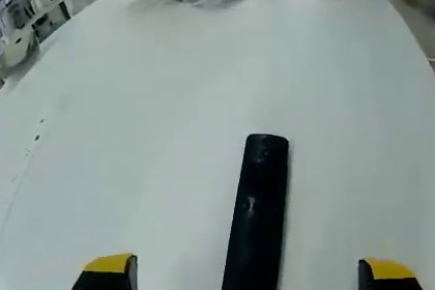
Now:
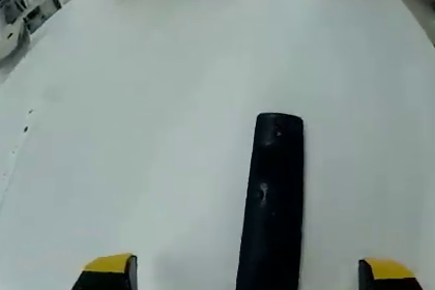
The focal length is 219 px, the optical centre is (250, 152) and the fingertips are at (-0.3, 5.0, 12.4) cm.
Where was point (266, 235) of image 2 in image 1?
[250, 241]
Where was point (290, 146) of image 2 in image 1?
[275, 164]
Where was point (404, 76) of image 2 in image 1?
[395, 92]
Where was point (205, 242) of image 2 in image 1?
[198, 247]
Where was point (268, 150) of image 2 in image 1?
[256, 167]
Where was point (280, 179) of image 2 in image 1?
[265, 193]
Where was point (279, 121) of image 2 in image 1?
[266, 141]
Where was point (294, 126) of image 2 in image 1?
[280, 147]
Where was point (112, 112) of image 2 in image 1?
[118, 125]
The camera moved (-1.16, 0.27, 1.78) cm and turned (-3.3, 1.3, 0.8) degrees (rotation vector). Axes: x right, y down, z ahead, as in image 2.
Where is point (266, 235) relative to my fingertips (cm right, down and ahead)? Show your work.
Match in image 1: (250, 241)
Lens distortion: small
With the camera's turn undone = (250, 241) rotated by (3.3, -1.3, -0.8) degrees = (246, 227)
Parallax in x = 246 - 266 = -20 px
Pixels from centre = 246 - 250 = -4 px
Depth = (focal length · move right - pixels from centre · move ahead) / parallax = (219 · (-1.16) - (-4) · 1.78) / (-20) = (-254.04 - (-7.12)) / (-20) = -246.92 / (-20) = 12.3 cm
Right of the camera ≈ 0.9 cm
Down from the camera ≈ 4.9 cm
Offset = (right, down, depth) - fingertips = (0.9, 4.9, 12.3) - (-0.3, 5.0, 12.4) = (1.2, -0.1, -0.1) cm
Between the fingers? yes
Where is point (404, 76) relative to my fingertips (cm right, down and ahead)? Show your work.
Match in image 1: (395, 92)
Lens distortion: too large to triangulate
Depth by eye ≈ 21.9 cm
Right of the camera ≈ 19.9 cm
Down from the camera ≈ -9.9 cm
Offset = (right, down, depth) - fingertips = (19.9, -9.9, 21.9) - (-0.3, 5.0, 12.4) = (20.2, -14.9, 9.5) cm
Between the fingers? no
